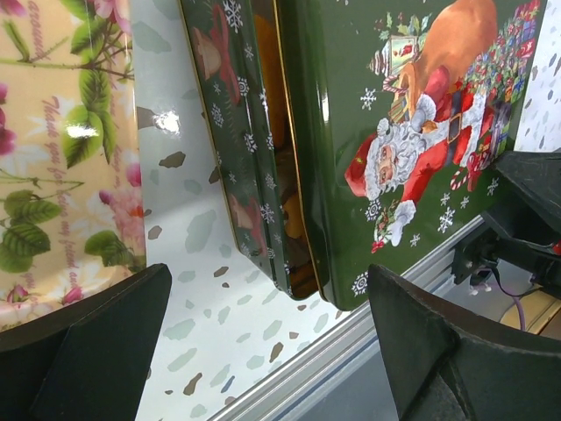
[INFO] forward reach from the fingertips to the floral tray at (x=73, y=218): 1.9 centimeters
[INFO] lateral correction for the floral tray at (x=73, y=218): left
